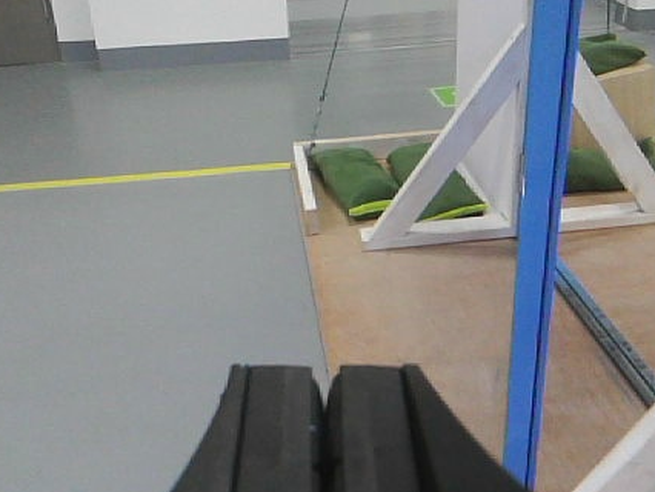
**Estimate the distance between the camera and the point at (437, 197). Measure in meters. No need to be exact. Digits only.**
2.1

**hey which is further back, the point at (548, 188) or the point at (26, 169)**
point at (26, 169)

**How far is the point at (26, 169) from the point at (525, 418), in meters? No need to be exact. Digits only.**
2.1

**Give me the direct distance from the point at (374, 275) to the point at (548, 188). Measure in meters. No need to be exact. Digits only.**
1.0

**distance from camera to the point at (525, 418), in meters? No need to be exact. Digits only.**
1.1

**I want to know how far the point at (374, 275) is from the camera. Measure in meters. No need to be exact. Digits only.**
1.9

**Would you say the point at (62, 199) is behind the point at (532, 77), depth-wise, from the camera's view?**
yes

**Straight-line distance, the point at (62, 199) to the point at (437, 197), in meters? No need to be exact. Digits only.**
1.2

